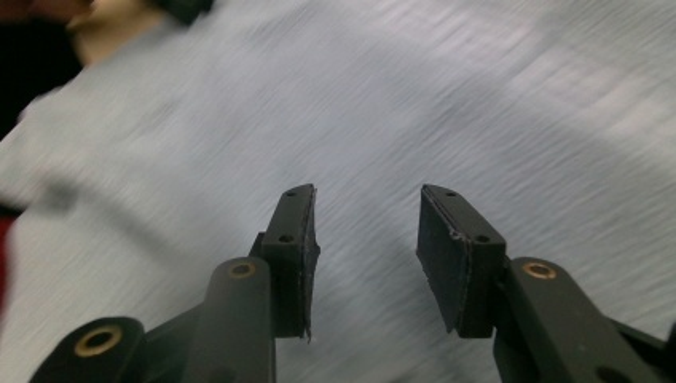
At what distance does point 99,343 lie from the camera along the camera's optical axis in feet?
0.183

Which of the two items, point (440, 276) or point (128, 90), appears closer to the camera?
point (440, 276)

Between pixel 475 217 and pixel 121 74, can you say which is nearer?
pixel 475 217

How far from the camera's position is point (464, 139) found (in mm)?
167

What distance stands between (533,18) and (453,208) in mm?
170

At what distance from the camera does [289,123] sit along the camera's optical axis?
204mm

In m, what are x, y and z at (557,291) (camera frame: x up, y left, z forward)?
(-0.018, -0.039, 0.060)

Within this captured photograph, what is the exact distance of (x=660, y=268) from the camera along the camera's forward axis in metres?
0.121

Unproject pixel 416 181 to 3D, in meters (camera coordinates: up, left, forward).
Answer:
(0.005, -0.037, 0.163)

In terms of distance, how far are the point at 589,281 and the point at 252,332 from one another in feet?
0.419

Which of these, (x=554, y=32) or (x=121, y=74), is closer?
(x=554, y=32)

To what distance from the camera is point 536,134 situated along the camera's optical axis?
159 millimetres

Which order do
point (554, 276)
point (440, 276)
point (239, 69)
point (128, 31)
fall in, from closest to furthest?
point (554, 276), point (440, 276), point (239, 69), point (128, 31)

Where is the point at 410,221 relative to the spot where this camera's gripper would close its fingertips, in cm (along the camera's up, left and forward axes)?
(-0.7, -2.4, 4.3)

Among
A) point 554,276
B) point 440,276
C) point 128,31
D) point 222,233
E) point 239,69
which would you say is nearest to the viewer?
point 554,276

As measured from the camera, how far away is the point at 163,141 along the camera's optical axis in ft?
0.744

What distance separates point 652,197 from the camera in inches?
5.27

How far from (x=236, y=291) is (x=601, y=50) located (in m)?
0.210

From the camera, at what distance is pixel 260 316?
5.6 cm

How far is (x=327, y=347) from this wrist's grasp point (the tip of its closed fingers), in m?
0.063

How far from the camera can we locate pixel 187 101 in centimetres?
24.0

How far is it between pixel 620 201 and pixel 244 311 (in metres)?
0.150

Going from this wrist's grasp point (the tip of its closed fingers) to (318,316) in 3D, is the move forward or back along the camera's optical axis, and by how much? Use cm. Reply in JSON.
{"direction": "forward", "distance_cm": 3.3}

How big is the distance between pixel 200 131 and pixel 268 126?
0.161ft

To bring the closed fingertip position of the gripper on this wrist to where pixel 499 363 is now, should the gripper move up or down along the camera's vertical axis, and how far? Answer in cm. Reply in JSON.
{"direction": "down", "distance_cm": 2.8}

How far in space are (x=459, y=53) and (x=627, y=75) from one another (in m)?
0.080

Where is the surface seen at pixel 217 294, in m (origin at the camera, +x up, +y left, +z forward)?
(-0.018, 0.021, 0.062)
